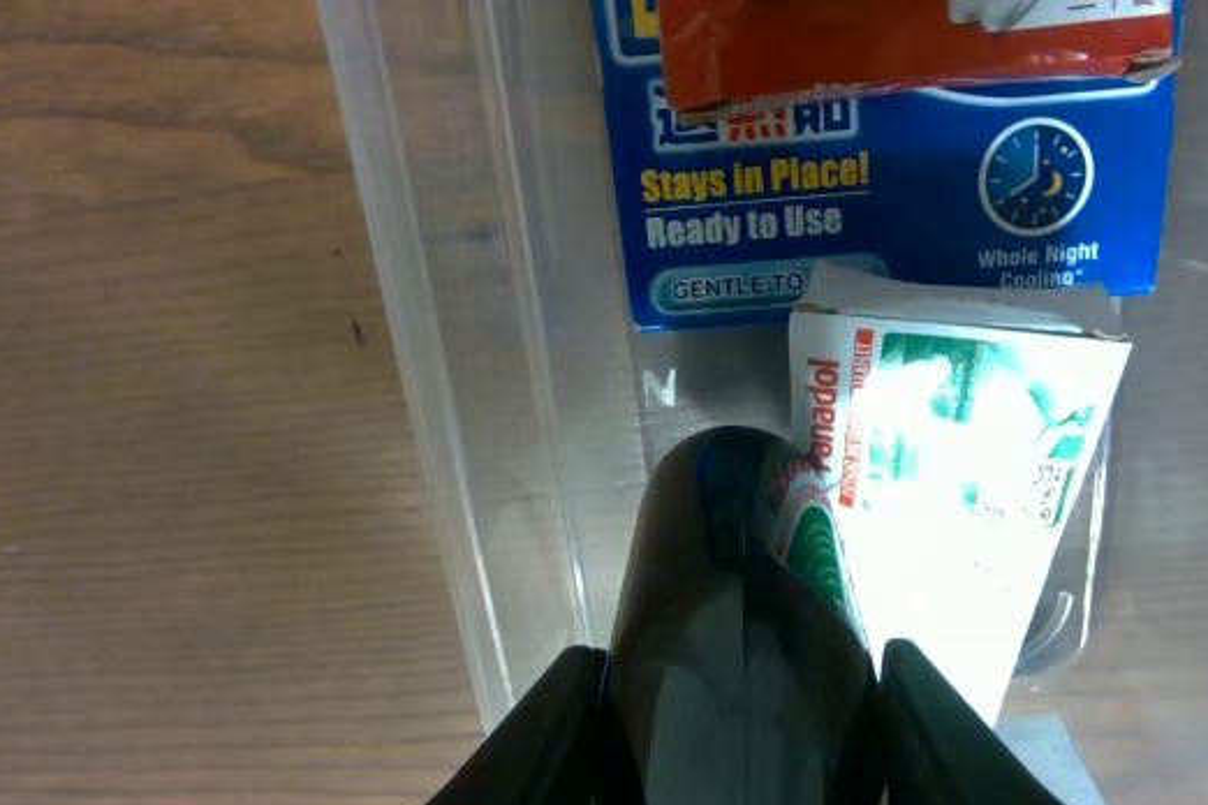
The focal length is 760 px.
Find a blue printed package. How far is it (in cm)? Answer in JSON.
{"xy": [980, 186], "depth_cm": 13.3}
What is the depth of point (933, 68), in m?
0.108
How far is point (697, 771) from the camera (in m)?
0.075
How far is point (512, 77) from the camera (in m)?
0.161
